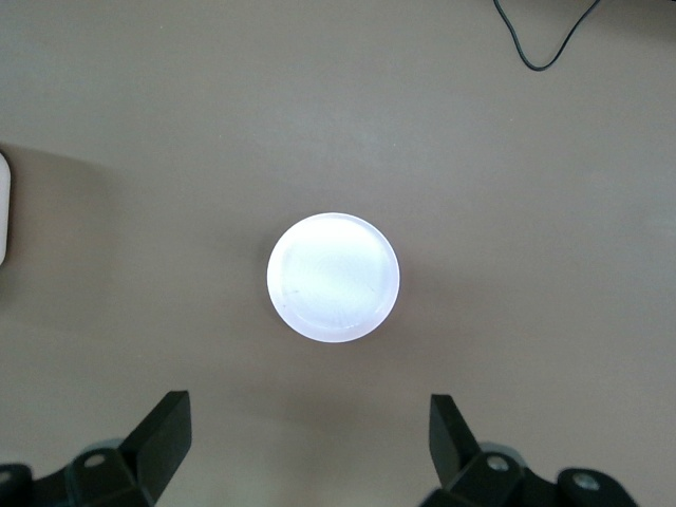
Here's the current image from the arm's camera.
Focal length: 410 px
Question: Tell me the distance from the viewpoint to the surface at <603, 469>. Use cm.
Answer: 61.2 cm

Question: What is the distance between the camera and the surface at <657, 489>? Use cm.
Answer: 61.3 cm

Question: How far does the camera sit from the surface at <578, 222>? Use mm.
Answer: 561 mm

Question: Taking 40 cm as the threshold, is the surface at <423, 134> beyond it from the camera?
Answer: Yes

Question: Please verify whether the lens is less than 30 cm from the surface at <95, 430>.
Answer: No

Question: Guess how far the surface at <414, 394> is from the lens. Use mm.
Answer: 607 mm

